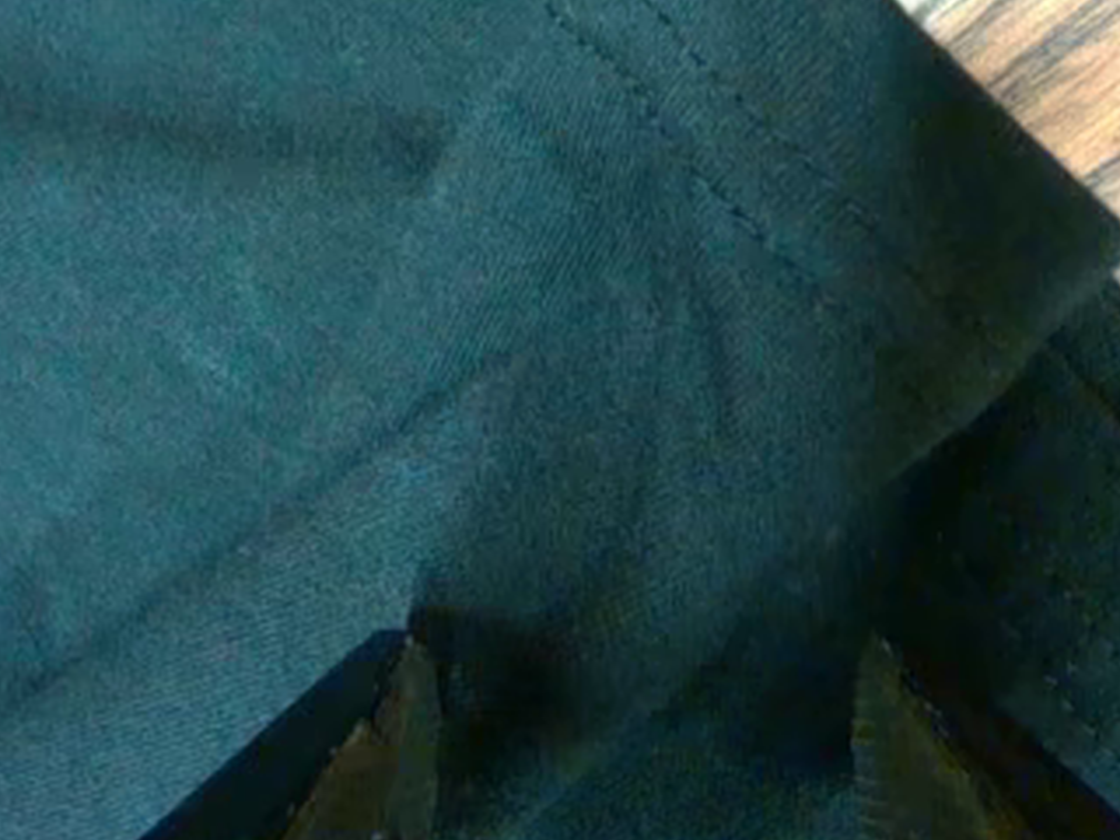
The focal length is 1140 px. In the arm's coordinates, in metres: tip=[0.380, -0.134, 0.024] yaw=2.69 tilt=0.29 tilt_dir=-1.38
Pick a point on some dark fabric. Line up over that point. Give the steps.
Dark fabric: pixel (288, 211)
Going straight down, the gripper lands at: (676, 585)
Error right in the image ≈ -0.045 m
Error up in the image ≈ 0.035 m
Image right, in the arm's axes = (cos(yaw), sin(yaw)) = (cos(2.69), sin(2.69)) = (-0.900, 0.436)
Image up, in the arm's axes = (-sin(yaw), cos(yaw)) = (-0.436, -0.900)
Move = error right · image right + error up · image up = -0.045 · (-0.900, 0.436) + 0.035 · (-0.436, -0.900) = (0.025, -0.051) m
New position = tip + move = (0.380, -0.134) + (0.025, -0.051) = (0.405, -0.185) m
Distance to move = √(0.025² + (-0.051)²) = 0.057 m
Lined up before moving (within 0.02 m)? 0.057 ≥ 0.02, so no
